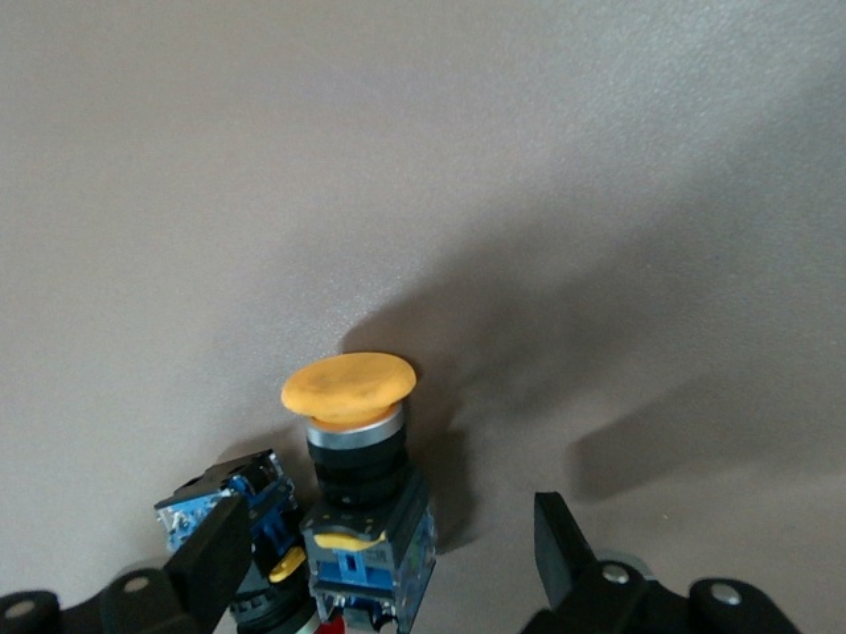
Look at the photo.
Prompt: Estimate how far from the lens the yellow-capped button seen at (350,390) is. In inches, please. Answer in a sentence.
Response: In this image, the depth of the yellow-capped button seen at (350,390) is roughly 5.5in.

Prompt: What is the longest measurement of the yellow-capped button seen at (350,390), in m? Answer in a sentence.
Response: End to end, the yellow-capped button seen at (350,390) spans about 0.036m.

